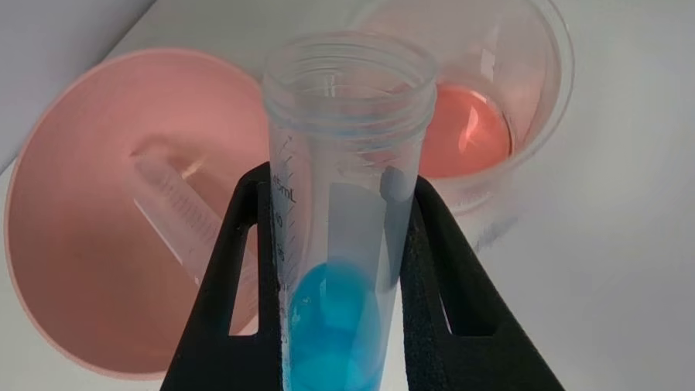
From the lens, the point at (554, 287) is about 25.7 centimetres away.
The point at (629, 263) lies at roughly 25.3 centimetres from the camera.
The distance separating the point at (566, 282) and the point at (145, 321) is roughly 21.2 centimetres.
The distance from the camera to the point at (145, 321) is 24.8 centimetres.
